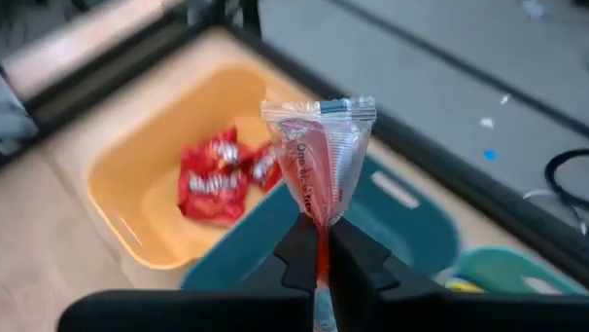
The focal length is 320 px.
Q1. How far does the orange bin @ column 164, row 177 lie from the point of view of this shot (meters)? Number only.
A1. 0.36

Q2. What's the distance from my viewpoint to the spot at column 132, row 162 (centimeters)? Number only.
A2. 32

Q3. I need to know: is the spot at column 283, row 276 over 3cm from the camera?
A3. yes

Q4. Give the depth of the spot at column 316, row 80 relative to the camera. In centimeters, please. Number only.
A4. 41

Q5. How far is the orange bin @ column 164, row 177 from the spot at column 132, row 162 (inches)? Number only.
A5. 2

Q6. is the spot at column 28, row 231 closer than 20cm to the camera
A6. no

